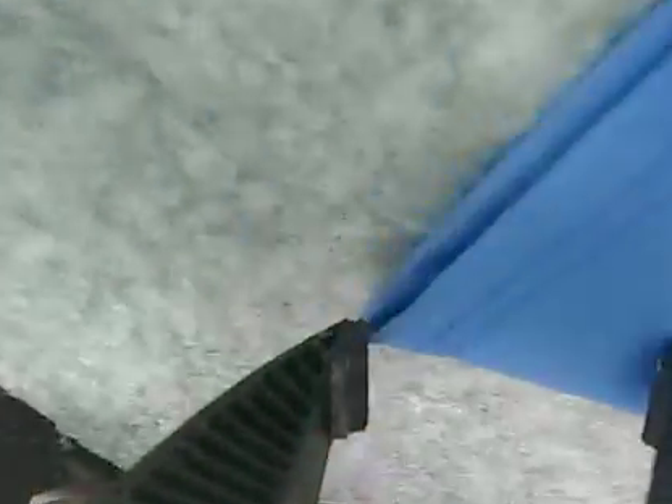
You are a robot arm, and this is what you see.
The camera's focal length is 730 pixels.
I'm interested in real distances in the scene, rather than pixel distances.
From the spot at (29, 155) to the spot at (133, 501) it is 58 millimeters.
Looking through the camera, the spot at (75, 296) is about 144 millimeters away.
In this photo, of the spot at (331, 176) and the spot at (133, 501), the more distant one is the spot at (331, 176).
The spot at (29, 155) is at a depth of 120 millimeters.
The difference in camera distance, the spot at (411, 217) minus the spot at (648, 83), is 26 millimeters.
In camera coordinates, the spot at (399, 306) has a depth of 132 millimeters.
